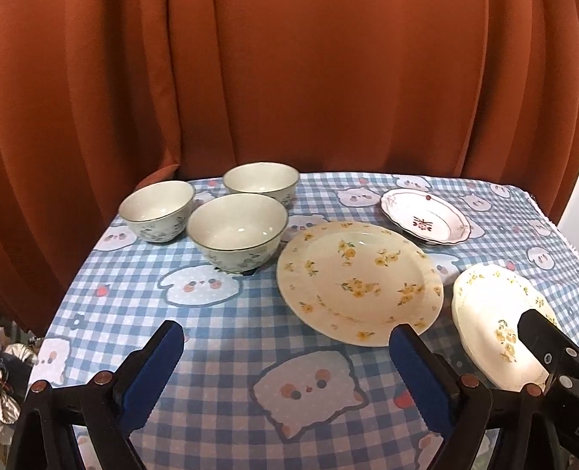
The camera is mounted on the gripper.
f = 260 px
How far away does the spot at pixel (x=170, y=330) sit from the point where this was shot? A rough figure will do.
approx. 9cm

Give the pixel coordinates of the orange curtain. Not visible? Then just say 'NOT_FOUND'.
(x=283, y=71)

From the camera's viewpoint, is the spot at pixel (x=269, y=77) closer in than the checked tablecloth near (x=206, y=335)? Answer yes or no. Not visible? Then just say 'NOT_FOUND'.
no

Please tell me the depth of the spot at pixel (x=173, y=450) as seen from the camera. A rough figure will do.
approx. 15cm

